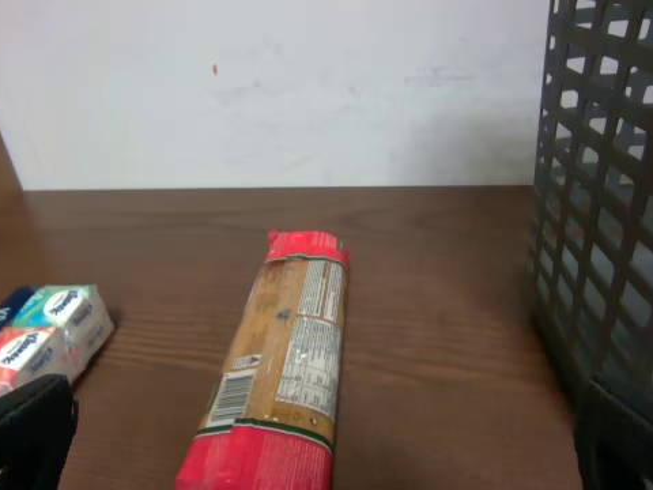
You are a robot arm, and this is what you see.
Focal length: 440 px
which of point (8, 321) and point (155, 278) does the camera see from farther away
point (155, 278)
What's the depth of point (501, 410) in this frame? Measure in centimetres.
approx. 9.7 centimetres
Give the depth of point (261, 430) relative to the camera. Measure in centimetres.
approx. 25.8 centimetres
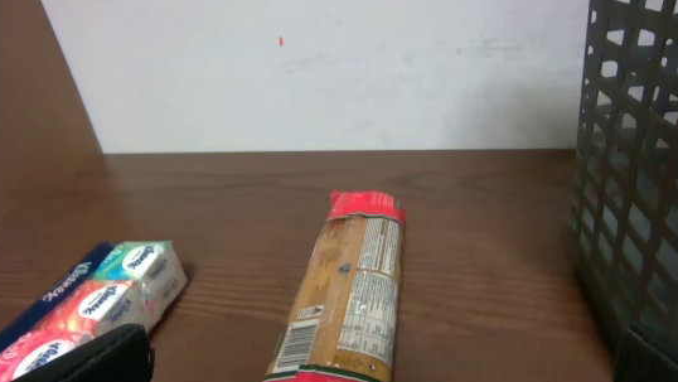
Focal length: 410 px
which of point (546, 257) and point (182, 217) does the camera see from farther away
point (182, 217)
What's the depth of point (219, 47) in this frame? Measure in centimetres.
approx. 59.4 centimetres
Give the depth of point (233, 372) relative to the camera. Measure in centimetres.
approx. 30.6 centimetres
